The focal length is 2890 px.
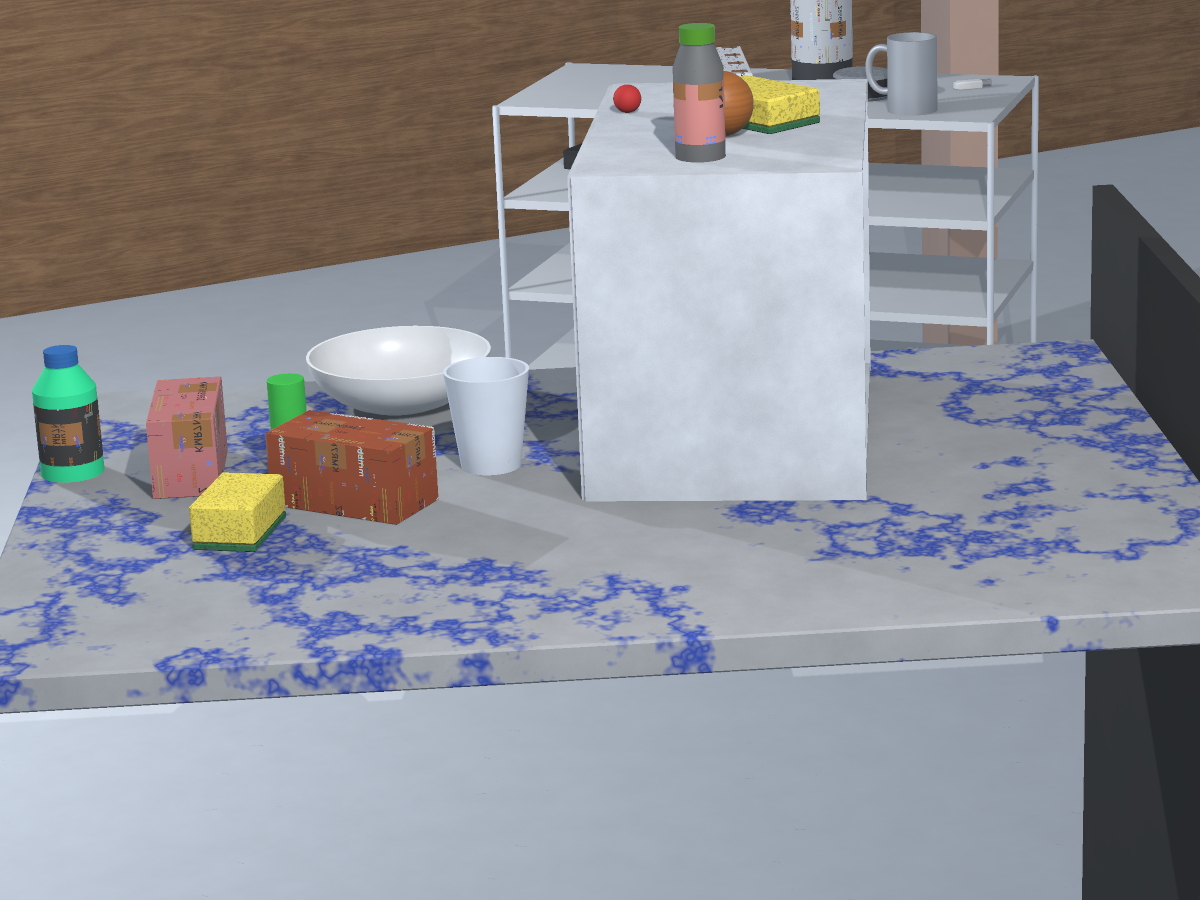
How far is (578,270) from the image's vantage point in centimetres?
241.5

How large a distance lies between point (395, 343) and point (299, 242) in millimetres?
3225

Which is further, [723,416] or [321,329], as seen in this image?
[321,329]

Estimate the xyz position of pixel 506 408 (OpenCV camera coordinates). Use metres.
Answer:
(-0.082, -0.036, 2.532)

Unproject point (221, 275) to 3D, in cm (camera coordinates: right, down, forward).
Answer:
(-78.0, -36.0, 595.3)

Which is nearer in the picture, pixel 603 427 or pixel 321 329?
pixel 603 427

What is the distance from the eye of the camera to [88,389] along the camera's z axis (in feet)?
8.438

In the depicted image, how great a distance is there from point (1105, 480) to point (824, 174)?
37.1cm

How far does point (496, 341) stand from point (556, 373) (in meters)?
2.653

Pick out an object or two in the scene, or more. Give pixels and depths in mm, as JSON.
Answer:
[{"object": "box", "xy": [186, 436], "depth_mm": 2515}, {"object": "bottle", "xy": [698, 96], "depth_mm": 2404}]

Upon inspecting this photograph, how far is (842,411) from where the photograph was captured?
7.981 feet

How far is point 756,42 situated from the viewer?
635.2 centimetres

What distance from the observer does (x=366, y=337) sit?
111.10 inches

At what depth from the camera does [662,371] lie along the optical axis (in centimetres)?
243.7

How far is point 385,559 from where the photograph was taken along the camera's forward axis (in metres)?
2.368

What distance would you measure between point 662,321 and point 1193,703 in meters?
0.582

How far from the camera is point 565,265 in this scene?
435.4 centimetres

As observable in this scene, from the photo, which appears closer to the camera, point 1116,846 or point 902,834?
point 1116,846
